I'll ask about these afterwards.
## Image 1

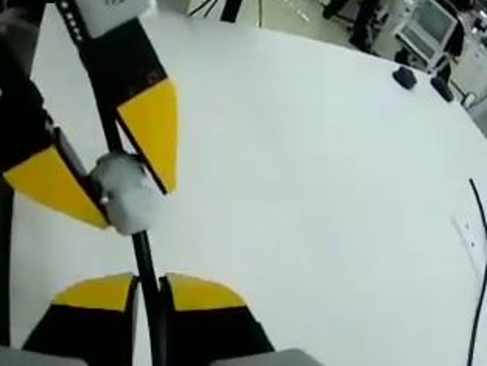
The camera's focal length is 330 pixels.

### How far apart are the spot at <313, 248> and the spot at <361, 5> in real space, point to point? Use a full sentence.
Going straight from the spot at <313, 248> to the spot at <361, 5> covers 150.1 inches.

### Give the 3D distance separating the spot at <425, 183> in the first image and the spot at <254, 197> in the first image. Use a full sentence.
In the real scene, the spot at <425, 183> in the first image and the spot at <254, 197> in the first image are separated by 13.1 inches, point to point.

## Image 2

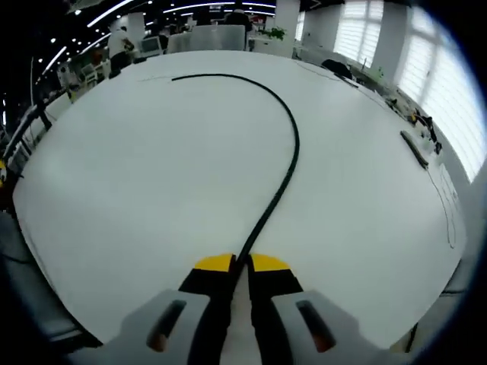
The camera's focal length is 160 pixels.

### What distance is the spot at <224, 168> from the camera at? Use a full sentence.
Along the camera's viewing axis, the spot at <224, 168> is 7.1 inches out.

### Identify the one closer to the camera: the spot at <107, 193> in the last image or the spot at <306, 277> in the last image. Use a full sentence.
The nearer to the camera, of the spot at <107, 193> in the last image and the spot at <306, 277> in the last image, is the spot at <306, 277> in the last image.

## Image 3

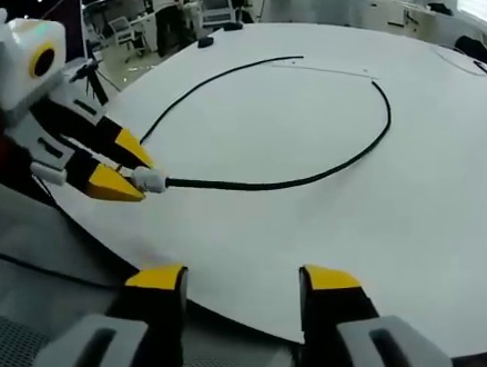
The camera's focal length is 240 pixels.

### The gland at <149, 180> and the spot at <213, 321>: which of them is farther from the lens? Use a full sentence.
Measured from the camera, the farther of the gland at <149, 180> and the spot at <213, 321> is the spot at <213, 321>.

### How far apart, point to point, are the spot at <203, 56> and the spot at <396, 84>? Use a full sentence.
The direct distance between the spot at <203, 56> and the spot at <396, 84> works out to 24.3 inches.

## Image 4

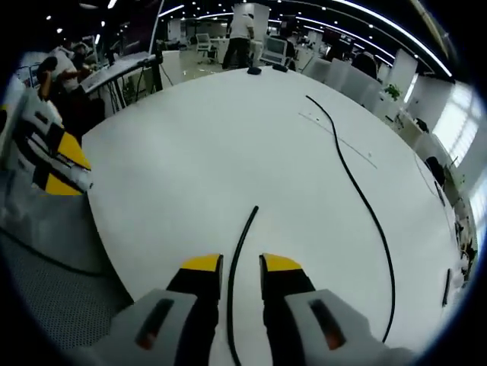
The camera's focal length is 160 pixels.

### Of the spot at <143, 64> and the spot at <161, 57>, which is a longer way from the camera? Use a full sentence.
In this photo, of the spot at <143, 64> and the spot at <161, 57>, the more distant one is the spot at <161, 57>.

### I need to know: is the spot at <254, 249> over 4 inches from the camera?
yes

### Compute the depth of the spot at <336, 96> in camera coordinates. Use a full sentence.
The spot at <336, 96> appears at a camera distance of 25.6 inches.

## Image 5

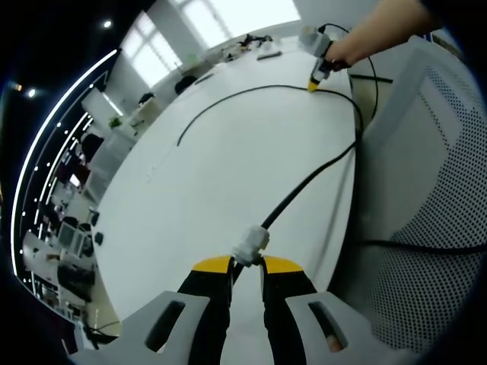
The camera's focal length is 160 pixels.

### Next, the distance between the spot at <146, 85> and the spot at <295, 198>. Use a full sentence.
Taking depth into account, the spot at <146, 85> and the spot at <295, 198> are 179.0 inches apart.

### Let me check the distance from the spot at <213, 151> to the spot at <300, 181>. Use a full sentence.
The real-world distance between the spot at <213, 151> and the spot at <300, 181> is approximately 9.6 inches.

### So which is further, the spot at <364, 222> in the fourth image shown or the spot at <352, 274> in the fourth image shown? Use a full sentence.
Of the spot at <364, 222> in the fourth image shown and the spot at <352, 274> in the fourth image shown, the more remote from the camera is the spot at <364, 222> in the fourth image shown.

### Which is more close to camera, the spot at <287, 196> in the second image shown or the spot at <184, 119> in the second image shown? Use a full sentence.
The nearer to the camera, of the spot at <287, 196> in the second image shown and the spot at <184, 119> in the second image shown, is the spot at <287, 196> in the second image shown.

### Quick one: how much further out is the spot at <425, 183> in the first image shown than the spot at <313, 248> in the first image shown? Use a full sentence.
Relative to the spot at <313, 248> in the first image shown, the spot at <425, 183> in the first image shown is further back by 6.8 inches.

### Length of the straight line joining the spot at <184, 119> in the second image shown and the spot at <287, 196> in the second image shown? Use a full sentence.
The straight-line distance between the spot at <184, 119> in the second image shown and the spot at <287, 196> in the second image shown is 7.9 inches.

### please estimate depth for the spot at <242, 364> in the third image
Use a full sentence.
The camera sees the spot at <242, 364> in the third image at a depth of 6.0 inches.

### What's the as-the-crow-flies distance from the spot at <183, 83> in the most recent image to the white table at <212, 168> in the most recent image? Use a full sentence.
In the real scene, the spot at <183, 83> in the most recent image and the white table at <212, 168> in the most recent image are separated by 53.8 inches, point to point.

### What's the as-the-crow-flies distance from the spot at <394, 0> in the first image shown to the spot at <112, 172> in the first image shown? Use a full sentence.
Measured in 3D, the distance from the spot at <394, 0> in the first image shown to the spot at <112, 172> in the first image shown is 154.9 inches.

